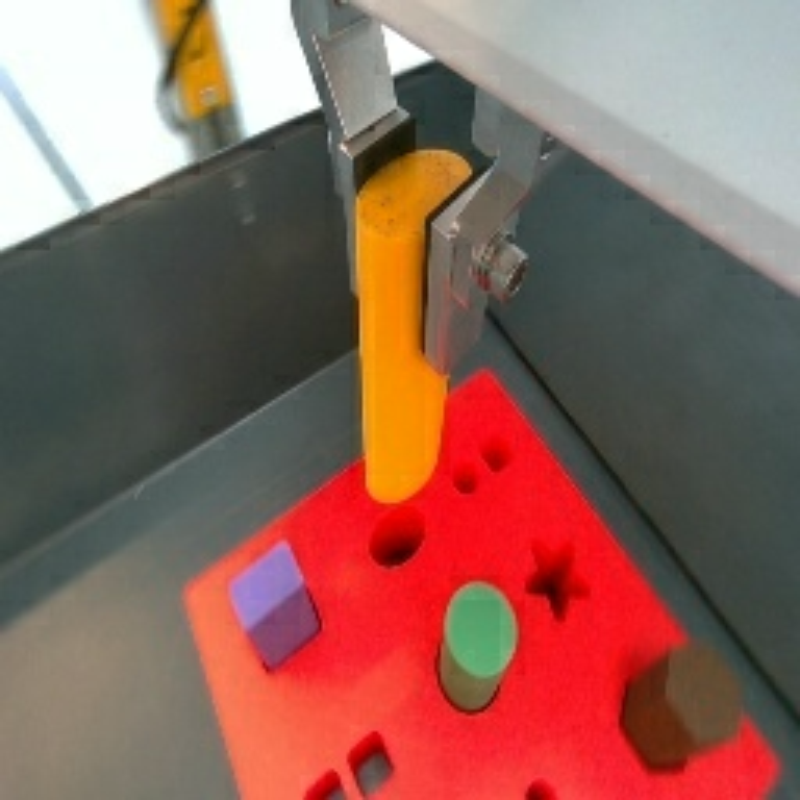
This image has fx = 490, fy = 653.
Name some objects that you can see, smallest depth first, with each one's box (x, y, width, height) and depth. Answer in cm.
- brown hexagonal block: [622, 644, 119, 125], 20.6 cm
- green cylinder: [438, 581, 81, 131], 22.0 cm
- purple block: [231, 541, 88, 128], 23.1 cm
- red peg board: [184, 372, 594, 428], 30.6 cm

